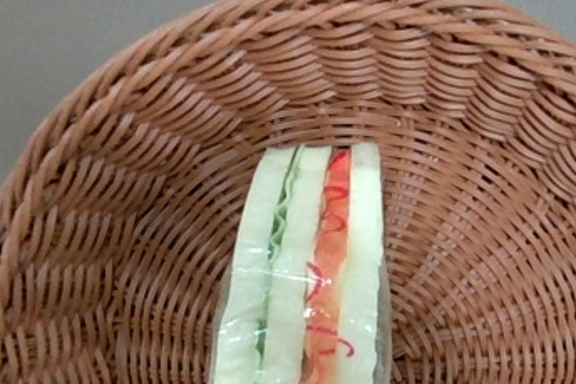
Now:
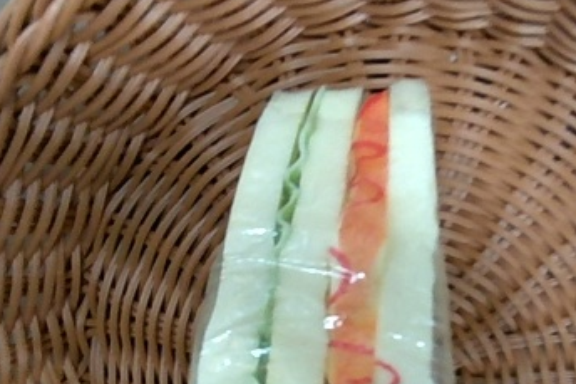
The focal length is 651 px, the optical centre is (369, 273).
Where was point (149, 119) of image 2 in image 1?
[171, 165]
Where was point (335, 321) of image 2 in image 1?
[311, 312]
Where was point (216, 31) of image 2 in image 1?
[225, 103]
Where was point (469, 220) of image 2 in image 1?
[410, 243]
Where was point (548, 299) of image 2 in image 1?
[468, 303]
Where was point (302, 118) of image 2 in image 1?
[287, 169]
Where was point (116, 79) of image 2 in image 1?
[150, 137]
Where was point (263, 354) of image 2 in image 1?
[262, 333]
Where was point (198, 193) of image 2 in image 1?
[206, 221]
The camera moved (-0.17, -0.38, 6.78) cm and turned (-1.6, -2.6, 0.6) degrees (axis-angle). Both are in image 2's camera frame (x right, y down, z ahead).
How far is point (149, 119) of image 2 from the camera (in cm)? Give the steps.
Match in image 1: (171, 165)
Lens distortion: small
Without the rotation = (171, 165) rotated by (1.6, 2.6, -0.6) degrees = (201, 150)
Disparity in x = 201 − 149 = 52 px
Pixels from centre = 201 − 369 = -168 px
Depth = (focal length × move right − pixels from centre × move ahead) / disparity = (651 × (-0.17) − (-168) × 6.78) / 52 = (-110.67 − (-1139.04)) / 52 = 1028.37 / 52 = 19.8 cm
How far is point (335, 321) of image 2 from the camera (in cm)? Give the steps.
Match in image 1: (311, 312)
Lens distortion: small
Without the rotation = (311, 312) rotated by (1.6, 2.6, -0.6) degrees = (341, 294)
Disparity in y = 294 − 321 = -27 px
Pixels from centre = 294 − 273 = 21 px
Depth = (focal length × move down − pixels from centre × move ahead) / disparity = (651 × (-0.38) − 21 × 6.78) / (-27) = (-247.38 − 142.38) / (-27) = -389.76 / (-27) = 14.4 cm
